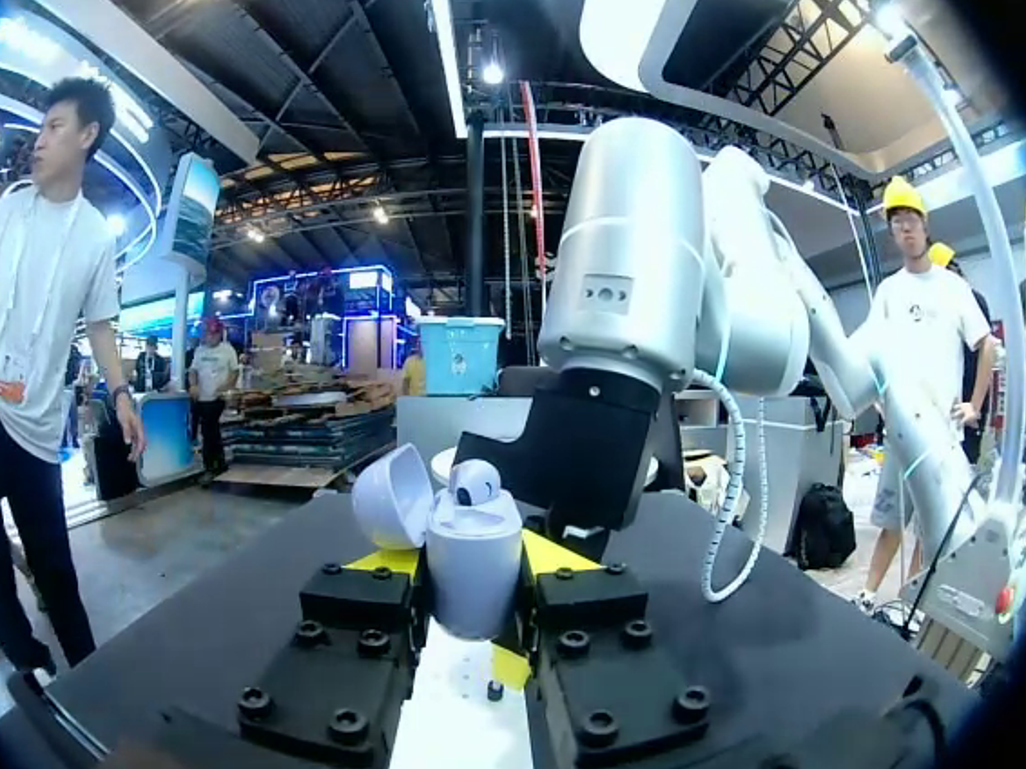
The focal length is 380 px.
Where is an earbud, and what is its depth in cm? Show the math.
Pixel: (474, 479)
Edge pixels: (450, 482), (499, 482)
Size in pixels = 499 − 450 = 49 px
True size ≈ 1.3 cm
Distance = focal length × true size ÷ size in pixels = 380 × 1.3 ÷ 49 = 10.1 cm
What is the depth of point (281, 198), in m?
5.251
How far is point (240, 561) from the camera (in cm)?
36.4
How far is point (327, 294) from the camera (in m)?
5.885
